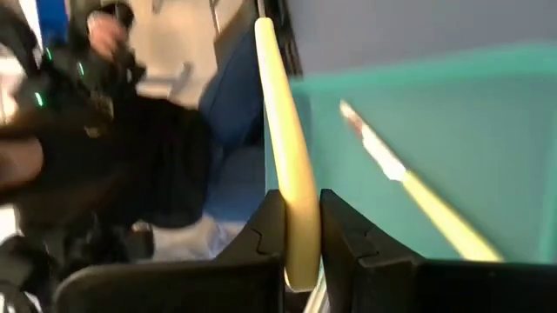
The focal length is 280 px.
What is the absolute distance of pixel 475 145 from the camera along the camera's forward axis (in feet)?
0.703

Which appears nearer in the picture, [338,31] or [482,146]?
[482,146]

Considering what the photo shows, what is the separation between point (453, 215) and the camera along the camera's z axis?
231 millimetres

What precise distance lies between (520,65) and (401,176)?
122mm

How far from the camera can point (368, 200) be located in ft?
1.001

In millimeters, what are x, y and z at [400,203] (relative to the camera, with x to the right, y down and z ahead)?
(122, 45, 274)

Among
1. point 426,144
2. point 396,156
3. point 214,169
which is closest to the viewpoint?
point 426,144

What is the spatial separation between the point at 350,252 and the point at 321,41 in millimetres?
313

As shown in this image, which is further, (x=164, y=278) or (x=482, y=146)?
(x=482, y=146)

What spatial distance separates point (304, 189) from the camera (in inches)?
3.41

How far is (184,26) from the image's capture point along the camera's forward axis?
246.5 cm

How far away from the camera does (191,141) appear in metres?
0.746

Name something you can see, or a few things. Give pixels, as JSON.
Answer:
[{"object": "pale yellow handle", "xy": [296, 239]}]

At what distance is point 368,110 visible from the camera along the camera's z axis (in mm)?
290

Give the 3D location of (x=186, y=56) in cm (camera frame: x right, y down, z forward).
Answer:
(-79.3, -89.2, 246.6)

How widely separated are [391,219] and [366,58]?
16.6cm

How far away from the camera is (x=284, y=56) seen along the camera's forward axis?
0.386 meters

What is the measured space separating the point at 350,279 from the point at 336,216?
0.058 feet
